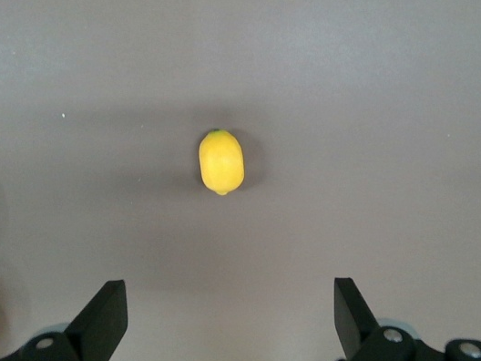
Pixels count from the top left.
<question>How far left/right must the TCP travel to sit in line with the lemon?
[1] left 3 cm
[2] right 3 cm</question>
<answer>1</answer>
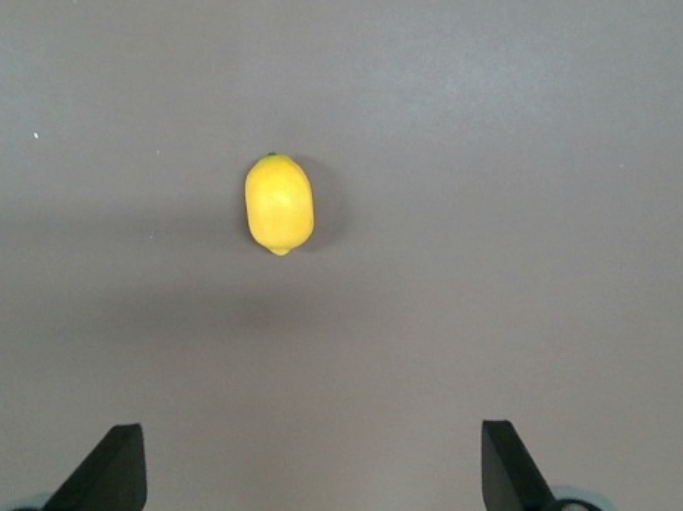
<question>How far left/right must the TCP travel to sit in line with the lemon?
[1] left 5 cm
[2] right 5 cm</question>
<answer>1</answer>
